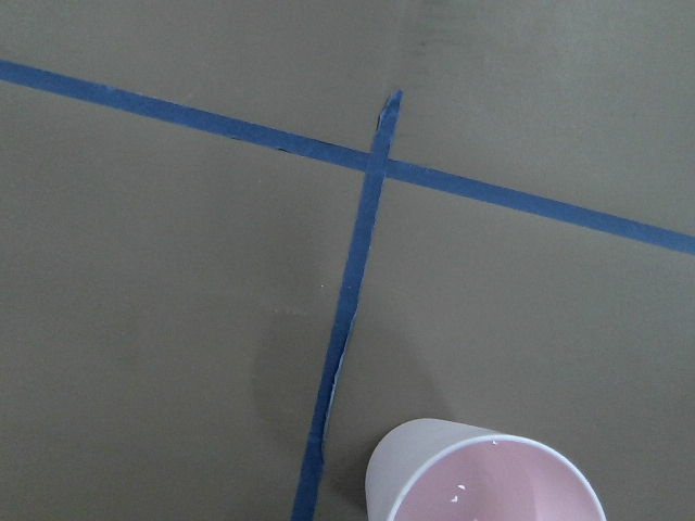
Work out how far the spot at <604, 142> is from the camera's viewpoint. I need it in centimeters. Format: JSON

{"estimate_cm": 27.4}

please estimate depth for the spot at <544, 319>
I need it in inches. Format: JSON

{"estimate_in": 10.2}

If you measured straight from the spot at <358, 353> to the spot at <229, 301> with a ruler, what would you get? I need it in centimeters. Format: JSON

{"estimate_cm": 6.6}

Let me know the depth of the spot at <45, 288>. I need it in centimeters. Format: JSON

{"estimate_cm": 22.8}

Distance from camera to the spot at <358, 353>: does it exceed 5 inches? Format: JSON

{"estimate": true}

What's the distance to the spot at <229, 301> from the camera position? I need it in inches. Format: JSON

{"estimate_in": 9.4}

